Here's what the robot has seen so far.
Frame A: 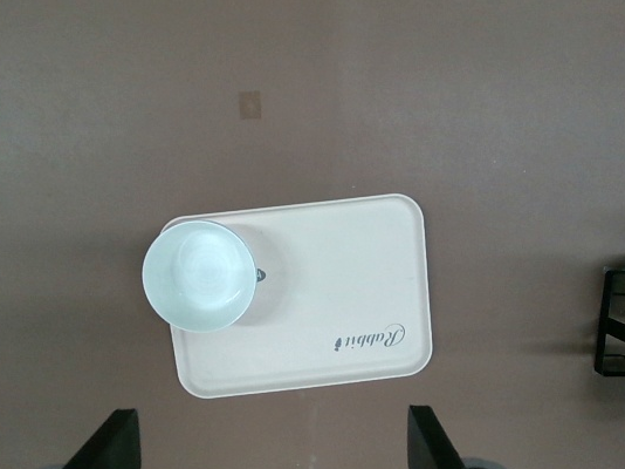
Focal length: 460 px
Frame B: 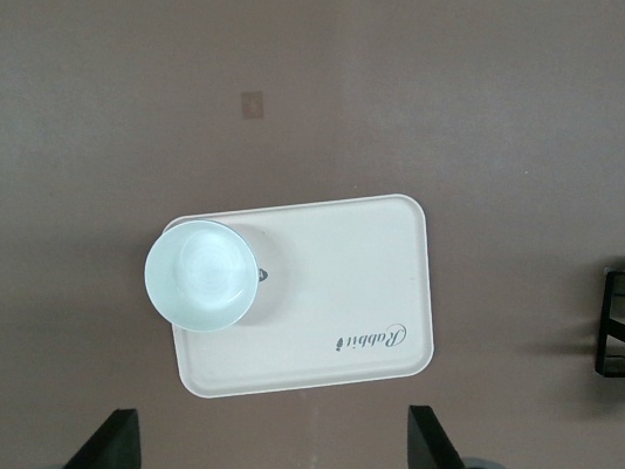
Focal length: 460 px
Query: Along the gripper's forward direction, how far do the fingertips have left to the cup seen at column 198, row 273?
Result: About 35.2 centimeters.
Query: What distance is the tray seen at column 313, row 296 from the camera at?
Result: About 53.7 centimeters.
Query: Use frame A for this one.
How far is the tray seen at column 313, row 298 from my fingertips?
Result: About 37.3 centimeters.
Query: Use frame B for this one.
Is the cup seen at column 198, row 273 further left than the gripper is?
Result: Yes.
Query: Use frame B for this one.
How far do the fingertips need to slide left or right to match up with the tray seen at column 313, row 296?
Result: 2.0 centimeters to the right.
